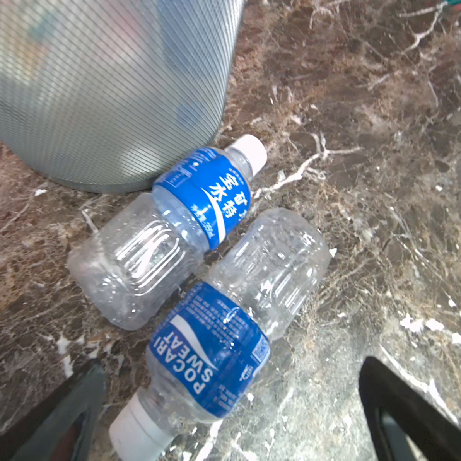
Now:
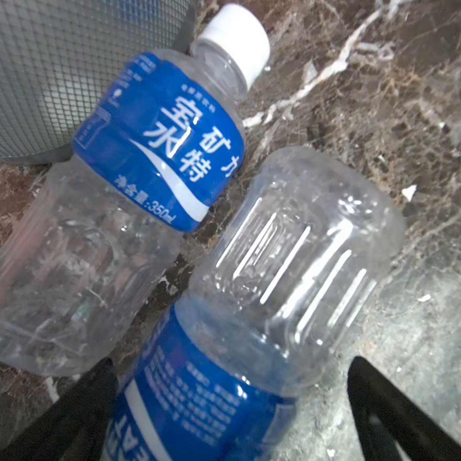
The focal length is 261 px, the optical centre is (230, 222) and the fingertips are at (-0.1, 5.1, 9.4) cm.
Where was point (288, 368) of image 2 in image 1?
[267, 314]
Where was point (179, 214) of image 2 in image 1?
[216, 233]
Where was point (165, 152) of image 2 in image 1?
[218, 198]
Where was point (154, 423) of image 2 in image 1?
[194, 331]
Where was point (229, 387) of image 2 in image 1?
[239, 315]
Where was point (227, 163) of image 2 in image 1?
[242, 212]
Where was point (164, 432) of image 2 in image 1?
[200, 336]
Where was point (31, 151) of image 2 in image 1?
[100, 182]
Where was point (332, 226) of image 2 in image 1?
[299, 248]
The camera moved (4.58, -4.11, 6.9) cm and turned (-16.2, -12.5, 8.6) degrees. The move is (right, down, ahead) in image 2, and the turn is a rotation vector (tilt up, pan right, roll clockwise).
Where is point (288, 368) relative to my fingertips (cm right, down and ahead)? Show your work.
Same point in image 1: (267, 314)
Lens distortion: small
Corrected for the turn = (267, 314) rotated by (16.2, 12.5, -8.6) degrees = (333, 229)
Parallax in y = 229 − 368 = -139 px
Pixels from centre = 229 − 222 = 7 px
Depth = (focal length × move down − pixels from centre × move ahead) ÷ parallax = (261 × (-4.11) − 7 × 6.9) ÷ (-139) = (-1072.71 − 48.3) ÷ (-139) = -1121.01 ÷ (-139) = 8.1 cm
Right of the camera ≈ 1.8 cm
Down from the camera ≈ 4.2 cm
From the fingertips = (right, down, depth) − fingertips = (1.8, 4.2, 8.1) − (-0.1, 5.1, 9.4) = (1.9, -0.9, -1.3) cm
Between the fingers? maybe
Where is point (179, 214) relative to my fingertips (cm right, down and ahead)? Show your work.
Same point in image 1: (216, 233)
Lens distortion: small
Corrected for the turn = (216, 233) rotated by (16.2, 12.5, -8.6) degrees = (270, 155)
Parallax in x = 270 − 179 = 91 px
Pixels from centre = 270 − 230 = 40 px
Depth = (focal length × move right − pixels from centre × move ahead) ÷ parallax = (261 × 4.58 − 40 × 6.9) ÷ 91 = (1195.38 − 276) ÷ 91 = 919.38 ÷ 91 = 10.1 cm
Right of the camera = (x − centre x) × depth ÷ focal length = (179 − 230) × 10.1 ÷ 261 = -2.0 cm
Down from the camera = (y − centre y) × depth ÷ focal length = (214 − 222) × 10.1 ÷ 261 = -0.3 cm
From the fingertips = (right, down, depth) − fingertips = (-2.0, -0.3, 10.1) − (-0.1, 5.1, 9.4) = (-1.9, -5.4, 0.7) cm
Between the fingers? no
